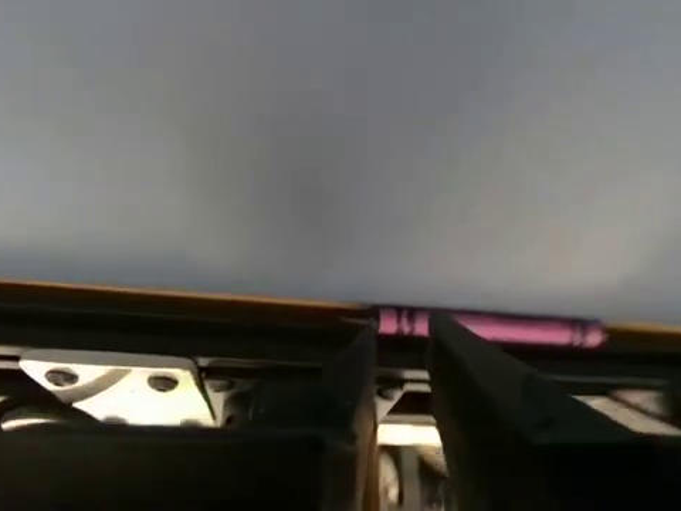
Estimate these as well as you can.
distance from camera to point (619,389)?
0.159 m.
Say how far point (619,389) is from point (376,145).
0.132 m
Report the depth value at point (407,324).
Close to 0.148 m.
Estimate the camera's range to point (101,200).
Around 0.108 m.
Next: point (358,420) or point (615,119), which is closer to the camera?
Point (358,420).
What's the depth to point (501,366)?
About 0.078 m.
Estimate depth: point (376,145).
Depth: 0.094 m.
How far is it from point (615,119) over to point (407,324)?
Approximately 0.084 m.
